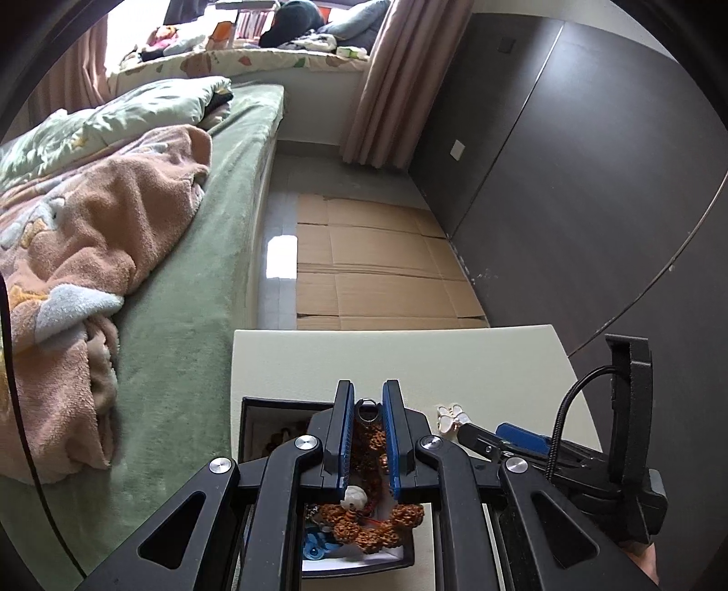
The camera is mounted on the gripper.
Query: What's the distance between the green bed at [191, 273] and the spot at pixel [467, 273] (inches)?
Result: About 41.2 inches apart.
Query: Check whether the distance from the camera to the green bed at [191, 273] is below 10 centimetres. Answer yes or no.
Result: no
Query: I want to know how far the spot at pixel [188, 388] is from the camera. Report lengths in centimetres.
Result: Looks like 19.8 centimetres.
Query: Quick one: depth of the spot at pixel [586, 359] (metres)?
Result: 0.576 metres or so.
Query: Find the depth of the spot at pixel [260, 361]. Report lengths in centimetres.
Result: I'd say 23.3 centimetres.
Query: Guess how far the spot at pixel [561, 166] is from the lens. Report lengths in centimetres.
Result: I'd estimate 60.3 centimetres.
